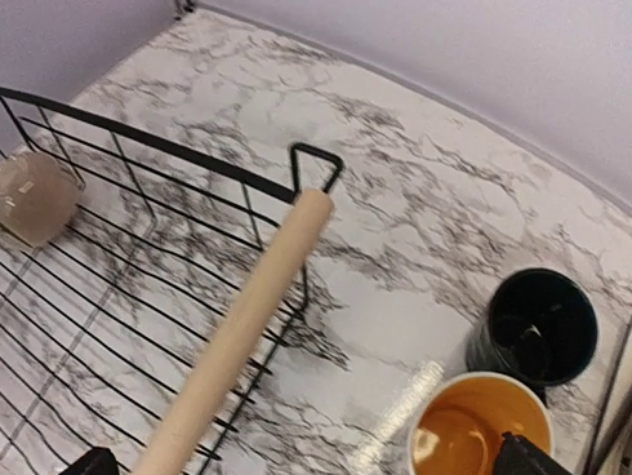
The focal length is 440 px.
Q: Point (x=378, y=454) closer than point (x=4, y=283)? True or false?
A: True.
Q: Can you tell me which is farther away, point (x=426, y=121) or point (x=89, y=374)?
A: Point (x=426, y=121).
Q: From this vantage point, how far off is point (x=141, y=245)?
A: Around 43.5 cm.
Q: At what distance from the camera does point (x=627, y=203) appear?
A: Around 42.9 cm.
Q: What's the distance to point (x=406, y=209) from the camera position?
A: Around 43.6 cm.
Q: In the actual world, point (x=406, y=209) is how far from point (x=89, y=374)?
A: Around 34.7 cm.
